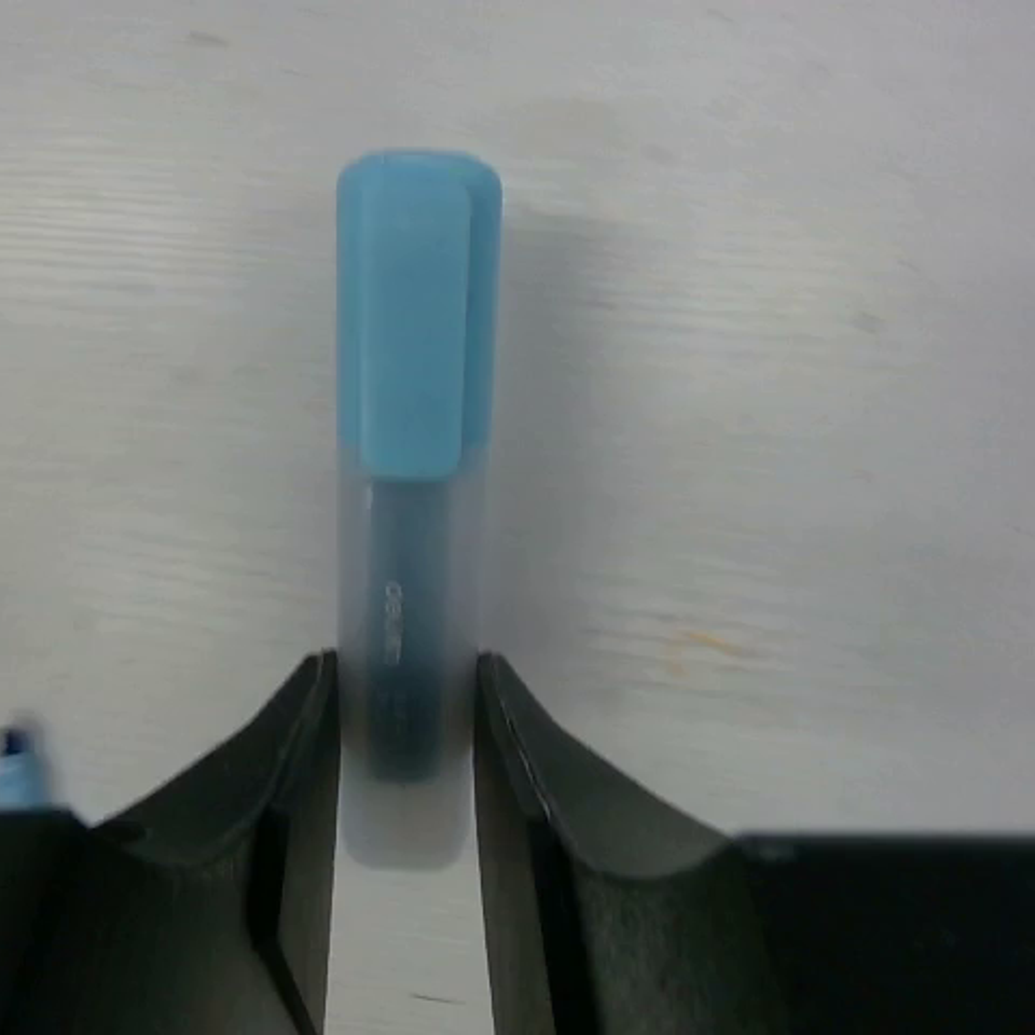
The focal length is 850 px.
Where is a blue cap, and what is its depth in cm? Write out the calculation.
Location: (419, 210)
Endpoints: (419, 152), (419, 479)
Size in the image = 479 - 152 = 327 px
Actual size ≈ 4.3 cm
Depth = focal length * actual size / size in the image = 850 * 4.3 / 327 = 11.2 cm
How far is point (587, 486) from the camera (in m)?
0.170
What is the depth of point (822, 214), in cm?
15.3
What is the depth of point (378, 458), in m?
0.120
